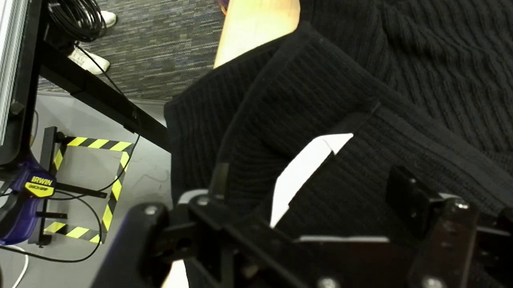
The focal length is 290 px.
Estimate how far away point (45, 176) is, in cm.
48.5
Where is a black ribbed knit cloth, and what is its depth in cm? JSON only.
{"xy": [256, 112], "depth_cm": 20.9}
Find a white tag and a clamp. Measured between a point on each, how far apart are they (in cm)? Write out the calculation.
White tag: pixel (303, 168), depth ≈ 18.1 cm
Clamp: pixel (30, 196), depth ≈ 47.0 cm
Difference across the image ≈ 39.7 cm
Depth difference = 47.0 - 18.1 = 28.9 cm
Straight-line distance = √(difference across the image² + depth difference²) = √(39.7² + 28.9²) = 49.1 cm
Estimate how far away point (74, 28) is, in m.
0.67
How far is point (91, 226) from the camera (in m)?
1.38
